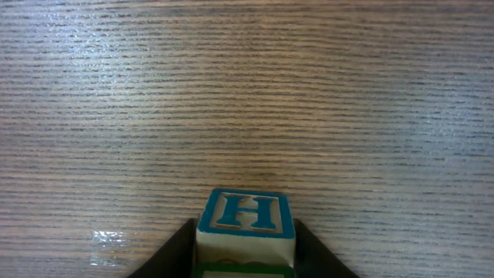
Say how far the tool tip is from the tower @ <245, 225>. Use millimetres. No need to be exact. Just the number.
19
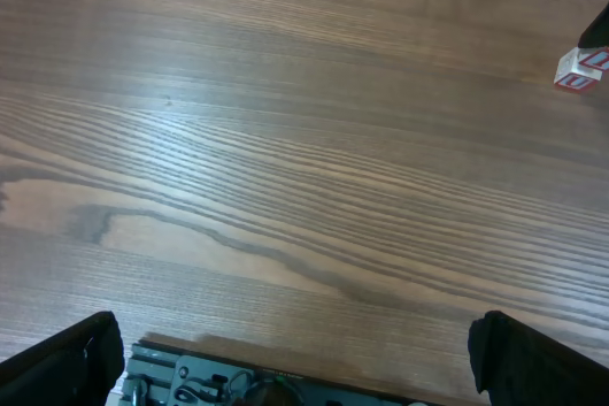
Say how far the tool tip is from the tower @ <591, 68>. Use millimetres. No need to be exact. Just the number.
438
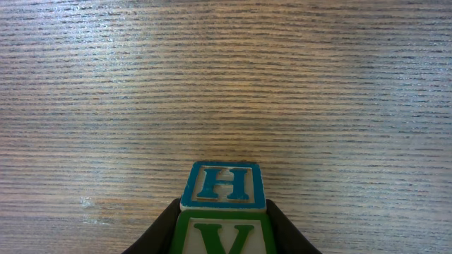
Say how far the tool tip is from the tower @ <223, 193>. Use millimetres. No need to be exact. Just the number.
15
